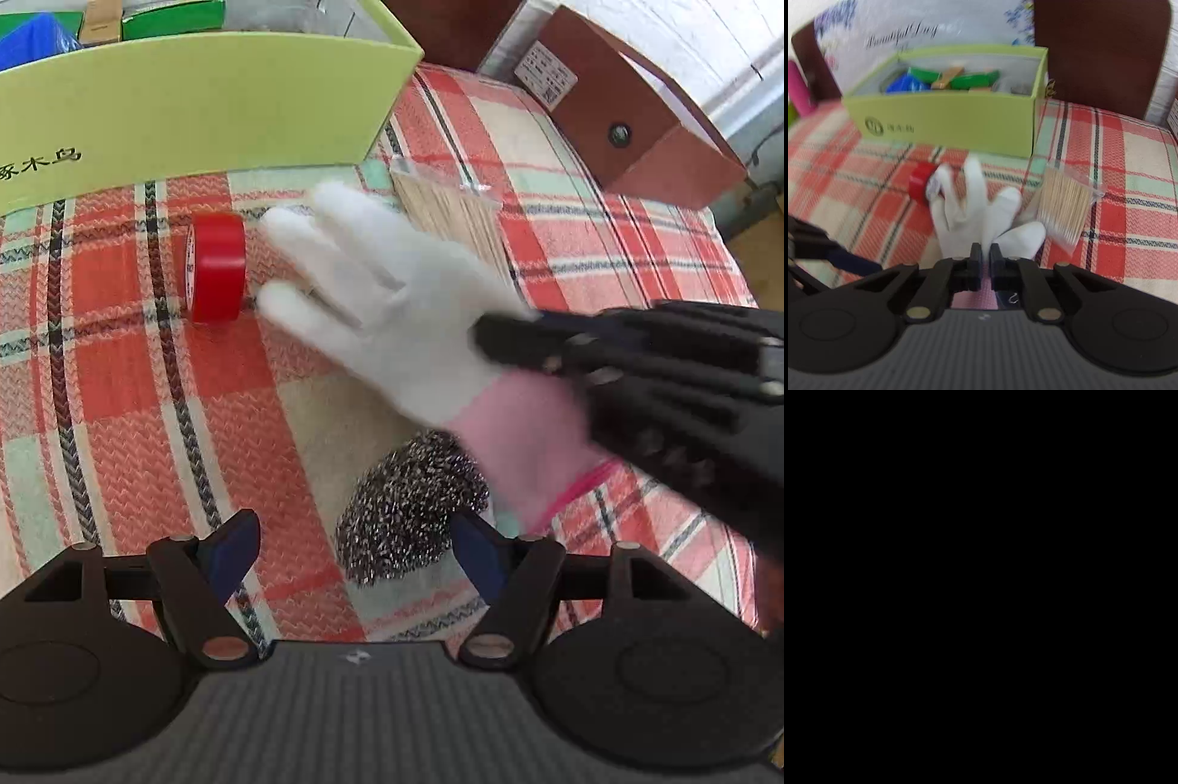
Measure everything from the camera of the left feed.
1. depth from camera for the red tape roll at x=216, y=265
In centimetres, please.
15
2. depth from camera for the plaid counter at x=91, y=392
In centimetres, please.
15
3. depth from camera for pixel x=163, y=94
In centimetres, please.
14
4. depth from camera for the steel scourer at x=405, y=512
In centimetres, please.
18
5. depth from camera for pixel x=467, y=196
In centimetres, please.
27
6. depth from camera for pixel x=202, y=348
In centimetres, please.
18
